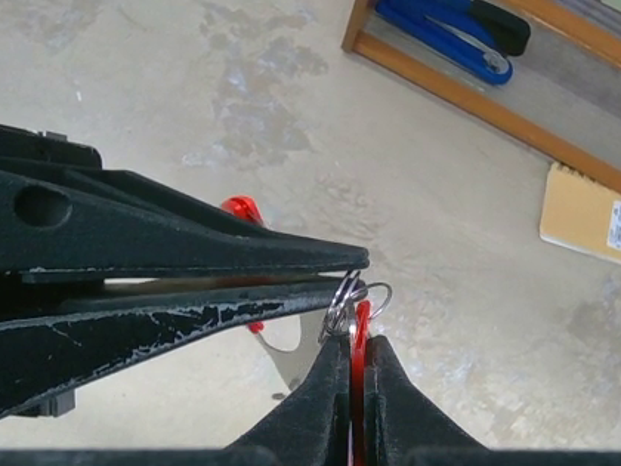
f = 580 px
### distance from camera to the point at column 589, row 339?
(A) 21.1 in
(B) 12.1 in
(A) 21.1 in

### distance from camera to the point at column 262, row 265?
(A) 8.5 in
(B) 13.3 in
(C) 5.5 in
(C) 5.5 in

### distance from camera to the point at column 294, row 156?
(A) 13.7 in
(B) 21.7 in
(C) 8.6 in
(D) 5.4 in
(B) 21.7 in

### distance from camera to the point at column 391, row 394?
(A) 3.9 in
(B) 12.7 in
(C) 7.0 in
(A) 3.9 in

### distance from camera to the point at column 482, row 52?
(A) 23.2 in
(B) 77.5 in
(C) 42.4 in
(A) 23.2 in

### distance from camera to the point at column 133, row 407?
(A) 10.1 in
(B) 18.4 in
(B) 18.4 in

